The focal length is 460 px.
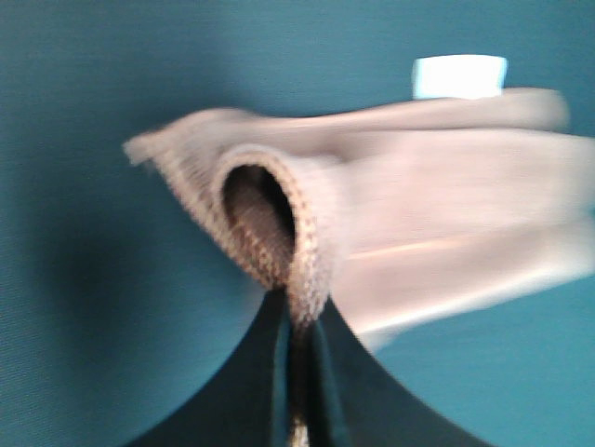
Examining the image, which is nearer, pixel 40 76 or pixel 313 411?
pixel 313 411

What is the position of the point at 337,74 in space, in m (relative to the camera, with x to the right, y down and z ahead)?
(0.025, -0.078, 0.282)

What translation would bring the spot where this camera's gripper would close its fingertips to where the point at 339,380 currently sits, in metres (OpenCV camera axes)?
(0.007, -0.002, -0.044)

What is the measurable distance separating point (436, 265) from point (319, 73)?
14.0 centimetres

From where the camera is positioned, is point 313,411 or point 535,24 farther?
point 535,24

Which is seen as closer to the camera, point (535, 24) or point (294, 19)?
point (294, 19)

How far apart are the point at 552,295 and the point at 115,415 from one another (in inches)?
12.26

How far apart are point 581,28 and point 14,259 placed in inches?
16.52

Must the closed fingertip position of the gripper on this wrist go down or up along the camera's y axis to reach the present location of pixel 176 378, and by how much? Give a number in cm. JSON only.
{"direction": "down", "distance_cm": 6.2}

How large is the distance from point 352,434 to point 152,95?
0.216 meters

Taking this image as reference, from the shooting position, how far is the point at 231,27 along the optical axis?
0.840 ft

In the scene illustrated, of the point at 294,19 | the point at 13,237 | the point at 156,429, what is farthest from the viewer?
the point at 294,19

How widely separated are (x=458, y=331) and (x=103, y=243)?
235 millimetres

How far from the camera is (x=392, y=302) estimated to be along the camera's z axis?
0.917 feet

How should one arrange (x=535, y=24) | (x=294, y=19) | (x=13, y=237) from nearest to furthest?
(x=13, y=237) < (x=294, y=19) < (x=535, y=24)

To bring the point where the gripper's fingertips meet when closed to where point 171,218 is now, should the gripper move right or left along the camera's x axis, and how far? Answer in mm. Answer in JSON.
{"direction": "left", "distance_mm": 66}

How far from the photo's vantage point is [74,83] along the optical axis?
0.227m

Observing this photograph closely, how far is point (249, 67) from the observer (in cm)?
26.1

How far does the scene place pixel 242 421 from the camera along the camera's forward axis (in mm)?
64

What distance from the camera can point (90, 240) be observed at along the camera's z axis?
230 millimetres

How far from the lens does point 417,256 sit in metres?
0.284

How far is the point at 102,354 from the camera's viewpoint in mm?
233

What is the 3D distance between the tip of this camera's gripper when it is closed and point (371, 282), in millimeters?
159

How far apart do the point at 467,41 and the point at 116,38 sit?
227 millimetres

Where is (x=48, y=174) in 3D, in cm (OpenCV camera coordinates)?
(-11.9, -1.4, 22.3)

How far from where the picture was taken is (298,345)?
10.8 centimetres

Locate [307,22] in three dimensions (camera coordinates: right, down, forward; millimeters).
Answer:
(7, -107, 273)
